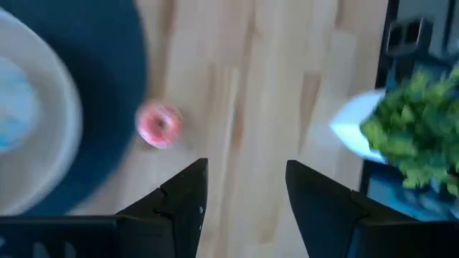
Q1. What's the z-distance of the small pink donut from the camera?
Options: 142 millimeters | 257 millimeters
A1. 257 millimeters

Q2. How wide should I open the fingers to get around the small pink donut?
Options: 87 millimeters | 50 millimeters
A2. 50 millimeters

